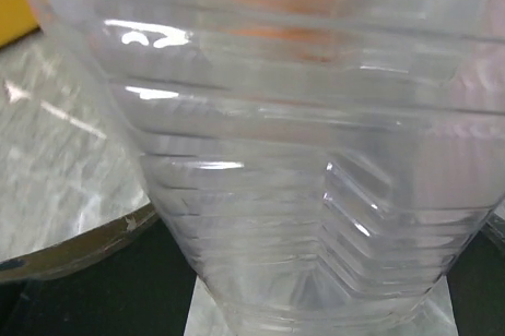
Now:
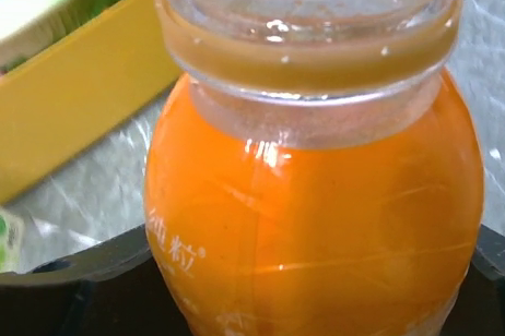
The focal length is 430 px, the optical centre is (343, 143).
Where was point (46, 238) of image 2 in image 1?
[17, 107]
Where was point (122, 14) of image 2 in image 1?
out of view
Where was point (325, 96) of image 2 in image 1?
out of view
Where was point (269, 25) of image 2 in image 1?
out of view
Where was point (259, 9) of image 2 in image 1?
out of view
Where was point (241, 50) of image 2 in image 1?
out of view
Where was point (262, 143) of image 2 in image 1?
out of view
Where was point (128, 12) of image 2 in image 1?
out of view
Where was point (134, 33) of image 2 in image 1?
out of view
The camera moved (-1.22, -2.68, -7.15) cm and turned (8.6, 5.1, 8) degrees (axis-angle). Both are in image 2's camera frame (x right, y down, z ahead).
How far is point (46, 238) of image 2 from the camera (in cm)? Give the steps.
In image 1: (17, 107)
Lens distortion: too large to triangulate
Estimated depth ≈ 35.2 cm
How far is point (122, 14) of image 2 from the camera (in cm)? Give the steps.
In image 1: out of view, so can't triangulate
Estimated depth ≈ 31.6 cm
